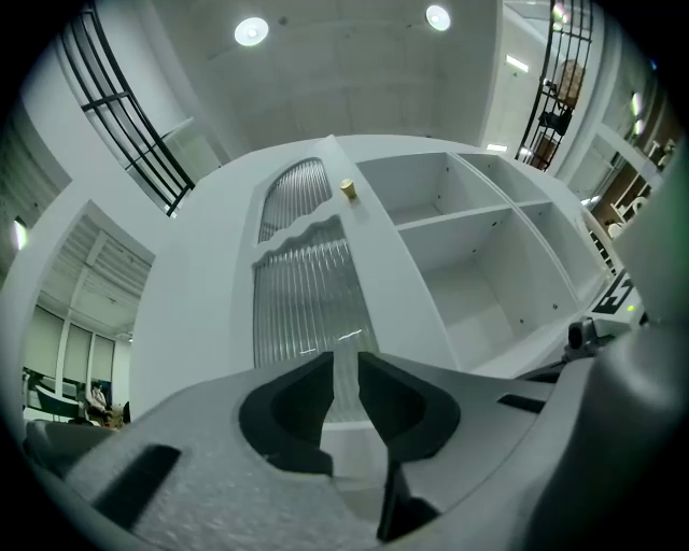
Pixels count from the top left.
Could you estimate how far pixel x=427, y=168 is from the camera? Reply in plain English. The range from the camera to pixel x=427, y=168 is 495 millimetres.
Could you estimate how far pixel x=378, y=221 is from the camera? Reply in plain English. The range from the camera to pixel x=378, y=221 is 187 millimetres.
Could you estimate how far pixel x=214, y=369 is from the camera? Reply in plain English. The range from the camera to pixel x=214, y=369 is 432 millimetres.
Could you estimate how far pixel x=227, y=309 is from the camera? Reply in plain English. The range from the camera to pixel x=227, y=309 is 538 millimetres.
Could you estimate how far pixel x=365, y=210 is from the camera? Reply in plain English. The range from the camera to pixel x=365, y=210 is 203 millimetres.
Could you estimate how far pixel x=238, y=175 is from the camera? Reply in plain English. The range from the camera to pixel x=238, y=175 is 1201 millimetres.
